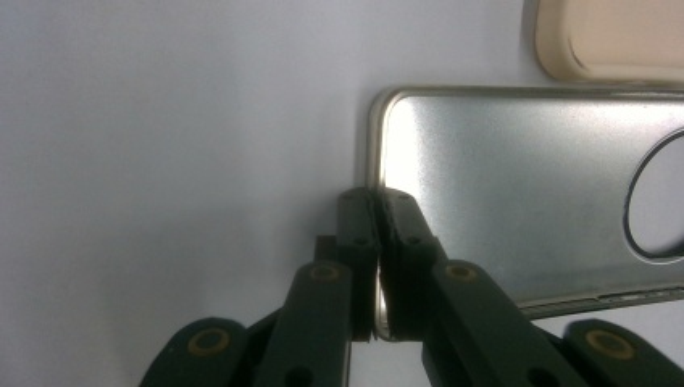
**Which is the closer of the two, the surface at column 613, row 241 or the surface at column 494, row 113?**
the surface at column 494, row 113

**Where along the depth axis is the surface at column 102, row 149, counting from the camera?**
0.089 meters

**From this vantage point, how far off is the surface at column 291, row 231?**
0.107 meters

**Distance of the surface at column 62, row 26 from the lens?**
0.080 meters

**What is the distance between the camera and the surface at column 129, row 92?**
0.087 meters

